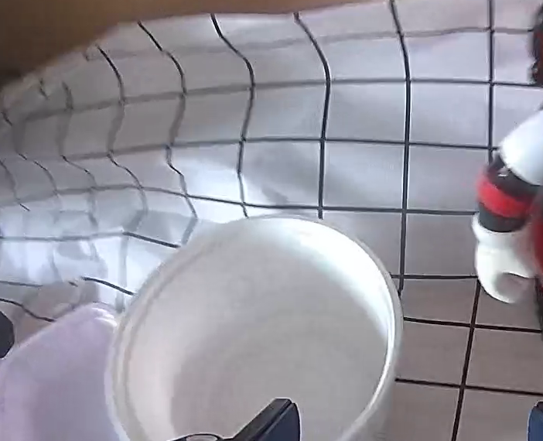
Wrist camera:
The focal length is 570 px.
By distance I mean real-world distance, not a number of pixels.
[INFO] measured distance the spot at (26, 343) to the spot at (105, 338): 5.9 centimeters
[INFO] front-most of the spot at (243, 267), the spot at (26, 343): the spot at (243, 267)
[INFO] measured depth of the spot at (105, 338): 37.4 centimeters
[INFO] the spot at (277, 343) observed depth: 34.4 centimeters
[INFO] direct distance the spot at (265, 278)–the spot at (123, 118): 14.5 centimeters
[INFO] the spot at (209, 140) z-depth: 34.9 centimeters
[INFO] the spot at (209, 140) → the spot at (277, 343) length: 12.8 centimeters
[INFO] the spot at (265, 278) distance to camera: 32.8 centimeters
